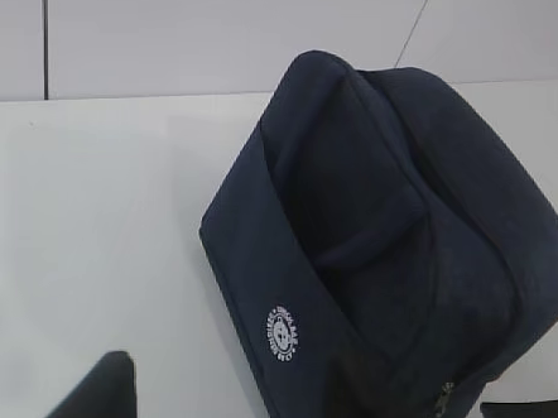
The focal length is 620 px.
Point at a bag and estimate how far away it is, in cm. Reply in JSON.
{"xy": [375, 229], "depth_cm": 32.9}
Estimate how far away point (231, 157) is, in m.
0.59
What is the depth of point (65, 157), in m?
0.54
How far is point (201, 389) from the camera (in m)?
0.42
